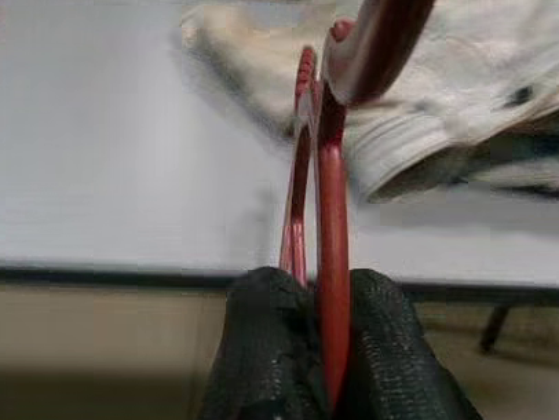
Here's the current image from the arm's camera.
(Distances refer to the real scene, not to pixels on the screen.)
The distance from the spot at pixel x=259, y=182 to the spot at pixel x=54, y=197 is 11.5 cm.
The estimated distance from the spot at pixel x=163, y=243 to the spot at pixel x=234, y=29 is 31.3 cm.
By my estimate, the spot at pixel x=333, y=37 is 7.4 cm from the camera.
